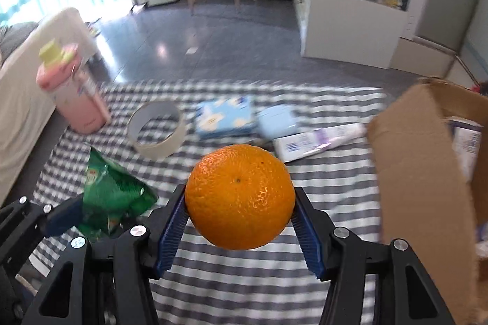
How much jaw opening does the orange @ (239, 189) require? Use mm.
51 millimetres.

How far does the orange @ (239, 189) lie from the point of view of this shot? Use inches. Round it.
3 inches.

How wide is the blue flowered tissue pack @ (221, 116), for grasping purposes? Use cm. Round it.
7 centimetres.

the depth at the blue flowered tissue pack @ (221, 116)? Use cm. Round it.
27 centimetres.

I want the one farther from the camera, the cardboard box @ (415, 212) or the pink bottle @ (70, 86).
The pink bottle.

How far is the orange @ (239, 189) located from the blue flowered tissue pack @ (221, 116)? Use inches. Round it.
7 inches.

